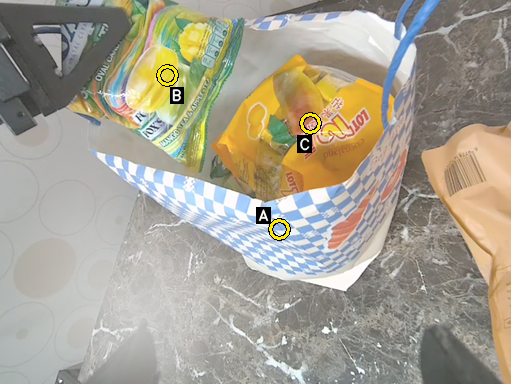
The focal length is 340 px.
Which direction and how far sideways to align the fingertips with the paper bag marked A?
It comes to 0.6 centimetres left.
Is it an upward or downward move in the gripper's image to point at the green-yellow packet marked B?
Move the hand up.
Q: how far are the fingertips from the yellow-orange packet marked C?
I'd put it at 22.3 centimetres.
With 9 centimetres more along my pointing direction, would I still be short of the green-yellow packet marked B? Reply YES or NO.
YES
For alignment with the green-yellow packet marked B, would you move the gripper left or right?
Left!
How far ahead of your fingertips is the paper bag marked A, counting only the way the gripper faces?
14.1 centimetres ahead.
